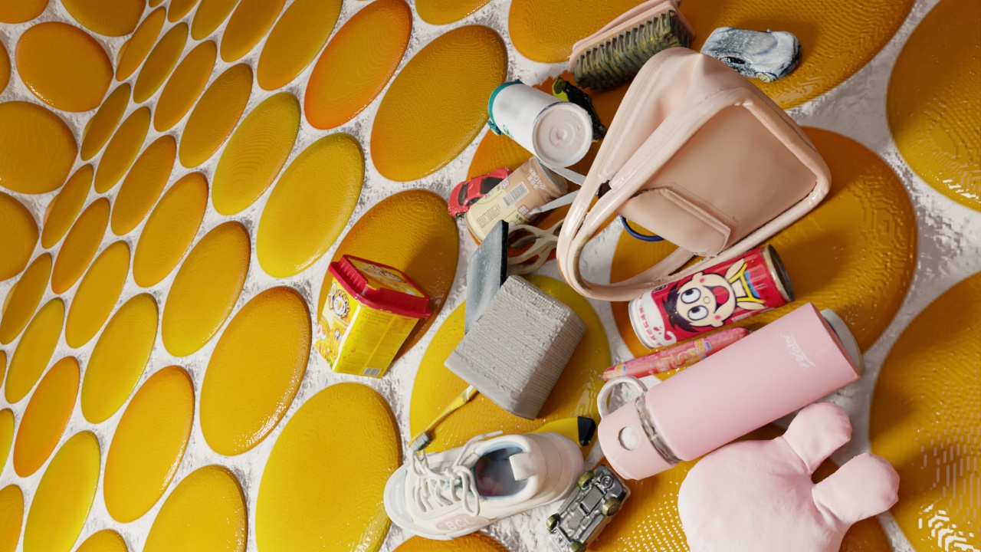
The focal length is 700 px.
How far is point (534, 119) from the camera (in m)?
0.775
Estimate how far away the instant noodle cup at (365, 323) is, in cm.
88.0
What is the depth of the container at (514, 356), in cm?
70.5
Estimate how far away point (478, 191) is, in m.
0.877
